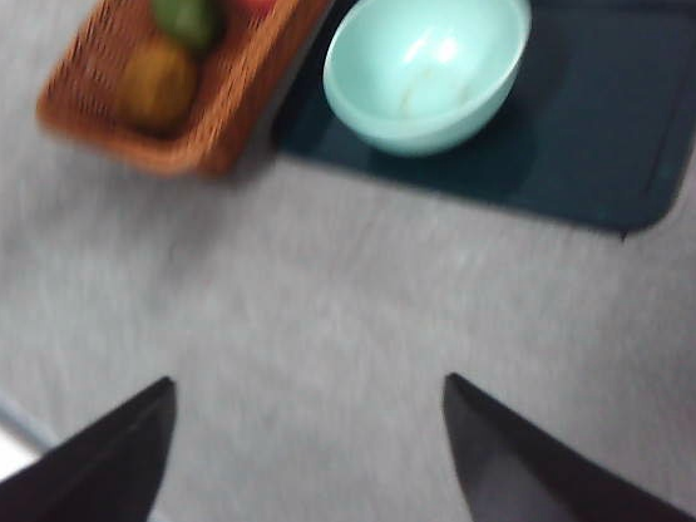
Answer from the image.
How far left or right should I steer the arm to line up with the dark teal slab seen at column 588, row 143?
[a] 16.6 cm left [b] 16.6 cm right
b
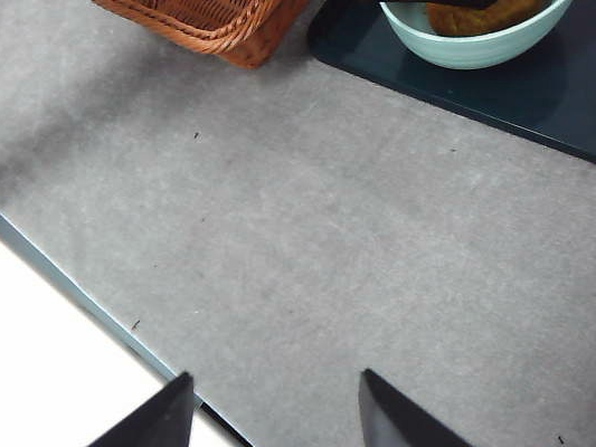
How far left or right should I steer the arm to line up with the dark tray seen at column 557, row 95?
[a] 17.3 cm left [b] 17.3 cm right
b
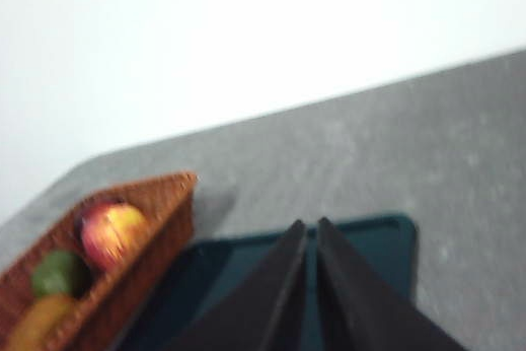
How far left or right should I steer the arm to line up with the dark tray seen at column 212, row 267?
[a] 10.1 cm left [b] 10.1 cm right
a
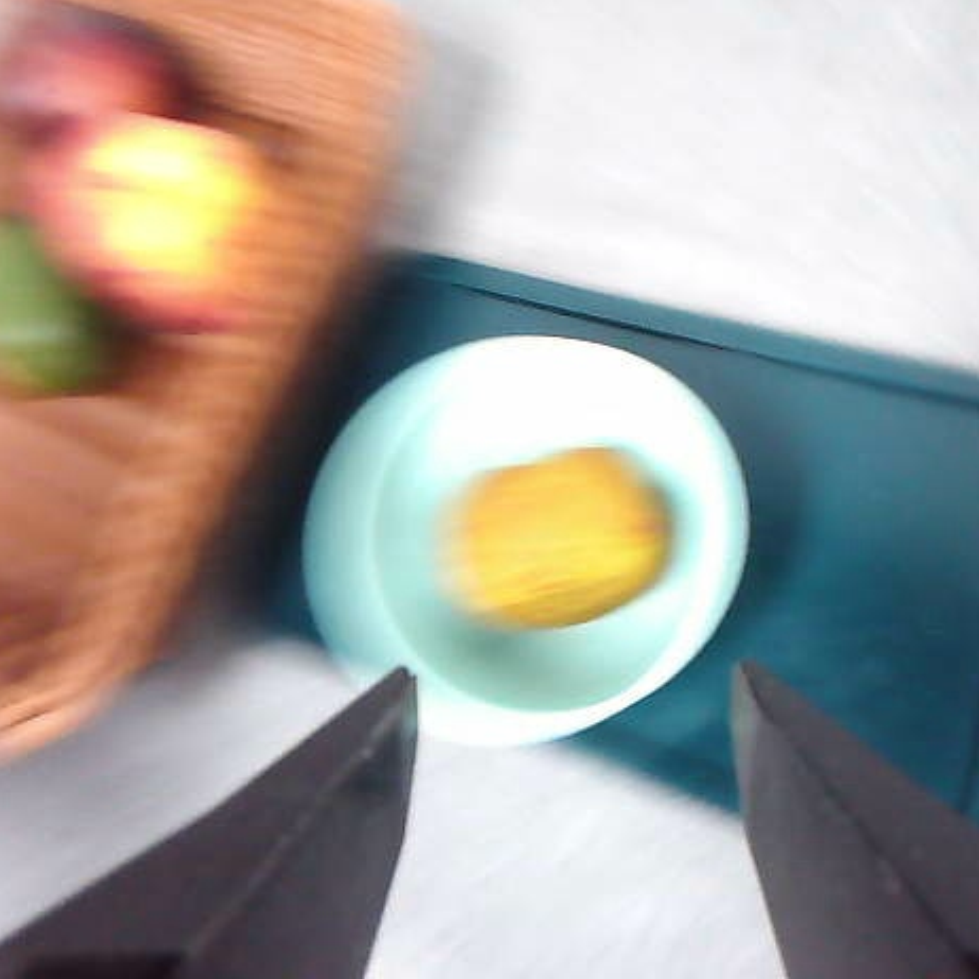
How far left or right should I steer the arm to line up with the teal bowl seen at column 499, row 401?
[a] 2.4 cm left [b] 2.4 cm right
a
